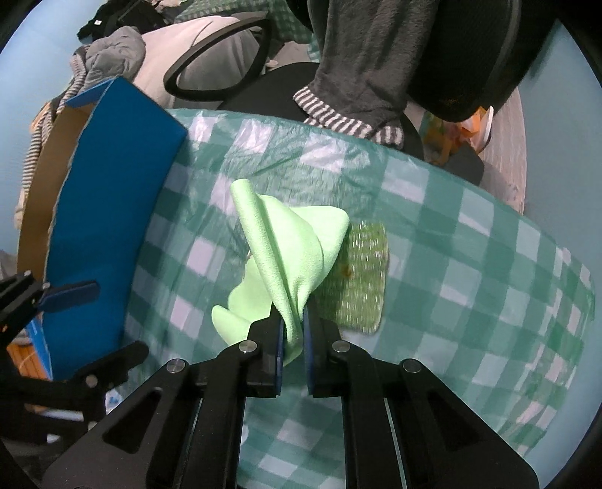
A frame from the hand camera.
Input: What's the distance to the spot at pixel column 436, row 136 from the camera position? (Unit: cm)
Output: 54.1 centimeters.
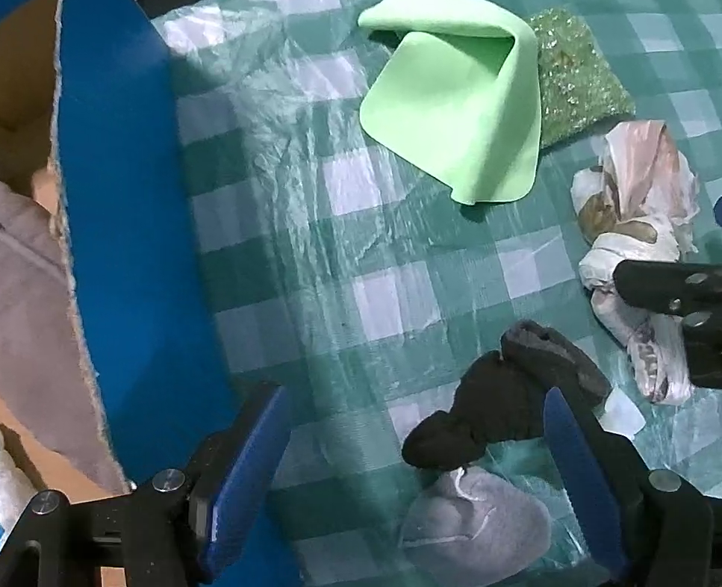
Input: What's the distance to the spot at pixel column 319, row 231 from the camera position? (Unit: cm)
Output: 21.4 centimeters.
